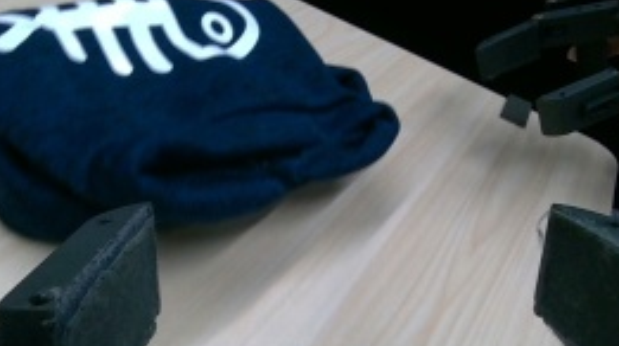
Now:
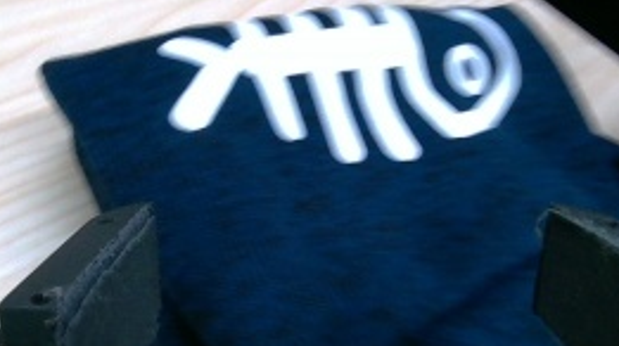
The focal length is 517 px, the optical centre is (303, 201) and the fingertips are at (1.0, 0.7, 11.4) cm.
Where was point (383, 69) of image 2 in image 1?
[147, 25]
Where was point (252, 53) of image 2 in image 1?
[49, 18]
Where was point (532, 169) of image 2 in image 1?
[270, 79]
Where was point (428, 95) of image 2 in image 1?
[181, 38]
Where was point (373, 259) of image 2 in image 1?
[135, 117]
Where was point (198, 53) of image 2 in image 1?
[11, 19]
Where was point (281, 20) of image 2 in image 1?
[71, 2]
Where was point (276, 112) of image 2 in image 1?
[67, 47]
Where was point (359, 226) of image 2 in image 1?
[127, 103]
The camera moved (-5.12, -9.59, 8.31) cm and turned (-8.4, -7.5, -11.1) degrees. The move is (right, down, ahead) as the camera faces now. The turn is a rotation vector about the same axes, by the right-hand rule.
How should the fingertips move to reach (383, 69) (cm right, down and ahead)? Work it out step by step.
Same point in image 1: (147, 25)
Lens distortion: small
Corrected for the turn = (147, 25) rotated by (8.4, 7.5, 11.1) degrees = (256, -80)
Shift in y = -80 - 69 = -149 px
Pixels from centre = -80 - 201 = -281 px
Depth = (focal length * move down - pixels from centre * move ahead) / shift = (517 * (-9.59) - (-281) * 8.31) / (-149) = (-4958.03 - (-2335.11)) / (-149) = -2622.92 / (-149) = 17.6 cm
Right of the camera = (x - centre x) * depth / focal length = (383 - 303) * 17.6 / 517 = 2.7 cm
Down from the camera = (y - centre y) * depth / focal length = (69 - 201) * 17.6 / 517 = -4.5 cm
From the fingertips = (right, down, depth) - fingertips = (2.7, -4.5, 17.6) - (1.0, 0.7, 11.4) = (1.7, -5.2, 6.2) cm
Between the fingers? no
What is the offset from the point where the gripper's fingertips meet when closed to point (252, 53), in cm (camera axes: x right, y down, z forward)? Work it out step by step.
Same point in image 1: (49, 18)
Lens distortion: small
Corrected for the turn = (49, 18) rotated by (8.4, 7.5, 11.1) degrees = (161, -102)
Shift in y = -102 - 53 = -155 px
Pixels from centre = -102 - 201 = -303 px
Depth = (focal length * move down - pixels from centre * move ahead) / shift = (517 * (-9.59) - (-303) * 8.31) / (-155) = (-4958.03 - (-2517.93)) / (-155) = -2440.1 / (-155) = 15.7 cm
Right of the camera = (x - centre x) * depth / focal length = (252 - 303) * 15.7 / 517 = -1.5 cm
Down from the camera = (y - centre y) * depth / focal length = (53 - 201) * 15.7 / 517 = -4.5 cm
From the fingertips = (right, down, depth) - fingertips = (-1.5, -4.5, 15.7) - (1.0, 0.7, 11.4) = (-2.5, -5.2, 4.3) cm
Between the fingers? no
